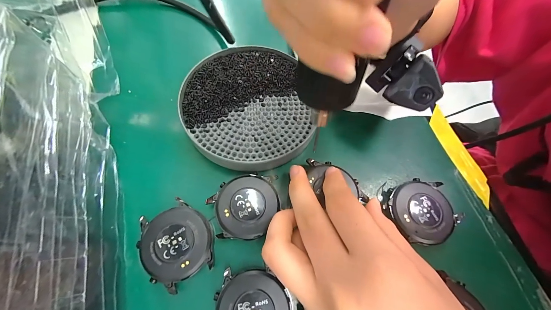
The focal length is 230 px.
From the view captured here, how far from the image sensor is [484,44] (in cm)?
22.5

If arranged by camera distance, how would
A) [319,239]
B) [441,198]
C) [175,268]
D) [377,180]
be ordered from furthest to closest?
[377,180], [441,198], [175,268], [319,239]

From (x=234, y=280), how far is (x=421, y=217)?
13.4cm

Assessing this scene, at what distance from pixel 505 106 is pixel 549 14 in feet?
0.376

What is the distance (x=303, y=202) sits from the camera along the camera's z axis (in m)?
0.140

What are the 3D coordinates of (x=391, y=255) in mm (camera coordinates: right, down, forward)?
(49, 43, 99)

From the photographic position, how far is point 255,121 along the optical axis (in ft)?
0.630

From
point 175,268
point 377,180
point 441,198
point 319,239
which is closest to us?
point 319,239

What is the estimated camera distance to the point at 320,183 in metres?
0.169

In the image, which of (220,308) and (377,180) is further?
(377,180)

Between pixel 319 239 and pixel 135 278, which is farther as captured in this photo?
pixel 135 278

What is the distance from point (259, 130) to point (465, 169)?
174mm

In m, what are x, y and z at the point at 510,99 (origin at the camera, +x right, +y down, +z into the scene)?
(0.263, -0.062, 0.260)

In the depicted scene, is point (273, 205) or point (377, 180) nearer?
point (273, 205)

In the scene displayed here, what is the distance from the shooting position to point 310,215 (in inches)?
5.20

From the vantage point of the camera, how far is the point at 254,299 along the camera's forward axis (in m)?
0.138

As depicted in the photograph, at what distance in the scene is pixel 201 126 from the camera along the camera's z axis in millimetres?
187

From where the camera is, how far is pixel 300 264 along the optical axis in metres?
0.120

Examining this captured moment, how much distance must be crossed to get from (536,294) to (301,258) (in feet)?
0.556

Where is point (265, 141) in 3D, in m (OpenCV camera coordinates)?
(-0.008, -0.011, 0.186)

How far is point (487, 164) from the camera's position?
1.044 ft

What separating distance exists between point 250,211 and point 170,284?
6.4 centimetres

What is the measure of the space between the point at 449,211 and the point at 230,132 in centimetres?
17.2
